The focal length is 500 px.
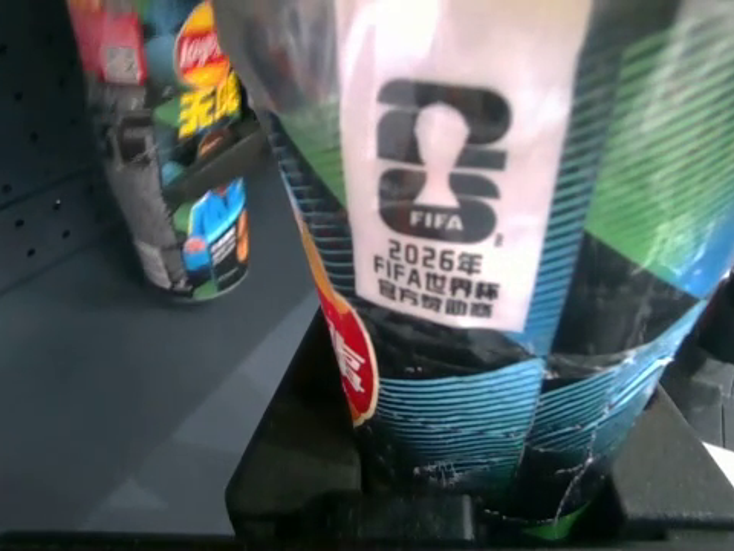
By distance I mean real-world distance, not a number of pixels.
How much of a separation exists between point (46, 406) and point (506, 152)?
0.957 feet

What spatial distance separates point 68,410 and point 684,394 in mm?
470

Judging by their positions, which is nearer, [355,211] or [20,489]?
[355,211]

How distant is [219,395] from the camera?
0.943 ft

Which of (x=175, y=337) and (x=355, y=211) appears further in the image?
(x=175, y=337)

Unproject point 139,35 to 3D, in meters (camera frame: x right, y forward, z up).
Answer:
(-0.092, 0.211, 0.098)

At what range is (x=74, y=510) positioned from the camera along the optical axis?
0.23 m

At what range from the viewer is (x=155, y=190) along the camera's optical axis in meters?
0.26

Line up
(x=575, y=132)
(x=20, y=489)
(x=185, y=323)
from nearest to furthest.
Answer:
1. (x=575, y=132)
2. (x=20, y=489)
3. (x=185, y=323)

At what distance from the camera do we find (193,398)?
282mm

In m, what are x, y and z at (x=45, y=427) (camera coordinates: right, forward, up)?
(-0.156, 0.254, -0.074)

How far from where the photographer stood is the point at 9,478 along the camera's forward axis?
23.4 cm

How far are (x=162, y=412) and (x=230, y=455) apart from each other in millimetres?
44

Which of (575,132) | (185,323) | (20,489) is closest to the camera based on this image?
(575,132)

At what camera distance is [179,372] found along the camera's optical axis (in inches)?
11.56

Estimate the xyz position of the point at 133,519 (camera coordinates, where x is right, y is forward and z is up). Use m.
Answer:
(-0.104, 0.230, -0.110)

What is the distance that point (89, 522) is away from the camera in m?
0.23

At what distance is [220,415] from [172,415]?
25 millimetres

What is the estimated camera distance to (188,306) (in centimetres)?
33.6

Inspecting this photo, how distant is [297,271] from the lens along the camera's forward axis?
14.98 inches

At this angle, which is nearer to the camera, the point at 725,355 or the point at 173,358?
the point at 173,358

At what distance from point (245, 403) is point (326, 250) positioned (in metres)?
0.26

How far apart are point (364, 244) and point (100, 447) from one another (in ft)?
0.84
